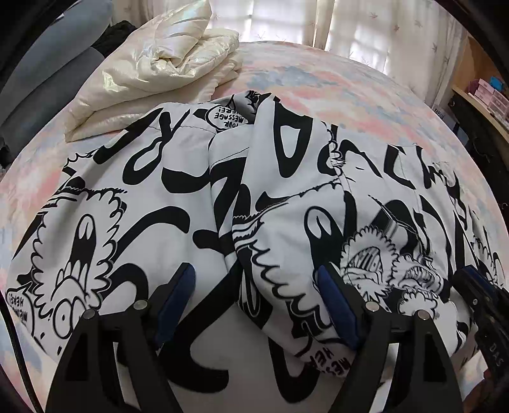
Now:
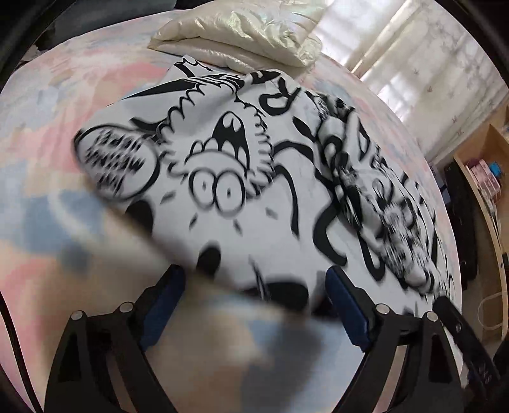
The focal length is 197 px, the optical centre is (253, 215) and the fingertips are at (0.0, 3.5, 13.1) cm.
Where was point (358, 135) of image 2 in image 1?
[276, 132]
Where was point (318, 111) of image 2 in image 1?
[212, 129]
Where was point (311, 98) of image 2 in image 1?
[204, 117]
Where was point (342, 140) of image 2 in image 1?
[245, 159]
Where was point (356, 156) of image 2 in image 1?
[272, 175]
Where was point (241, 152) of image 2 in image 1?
[84, 270]
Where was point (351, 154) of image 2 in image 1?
[255, 180]
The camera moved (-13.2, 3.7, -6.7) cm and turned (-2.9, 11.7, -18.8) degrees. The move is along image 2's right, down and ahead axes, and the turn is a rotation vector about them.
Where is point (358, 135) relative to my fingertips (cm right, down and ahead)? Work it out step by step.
Match in image 1: (276, 132)
Lens distortion: too large to triangulate
Estimated depth ≈ 22.7 cm
Right of the camera ≈ 14.5 cm
Down from the camera ≈ -11.2 cm
From the fingertips = (right, down, depth) - fingertips = (14.5, -11.2, 22.7) - (0.0, 3.5, 13.1) = (14.5, -14.7, 9.6) cm
Is that point where the fingertips would close? no
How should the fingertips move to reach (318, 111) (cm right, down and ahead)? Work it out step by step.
Match in image 1: (212, 129)
Lens distortion: too large to triangulate
Estimated depth ≈ 23.1 cm
Right of the camera ≈ 8.9 cm
Down from the camera ≈ -14.4 cm
From the fingertips = (right, down, depth) - fingertips = (8.9, -14.4, 23.1) - (0.0, 3.5, 13.1) = (8.9, -17.9, 10.0) cm
Is that point where the fingertips would close? no
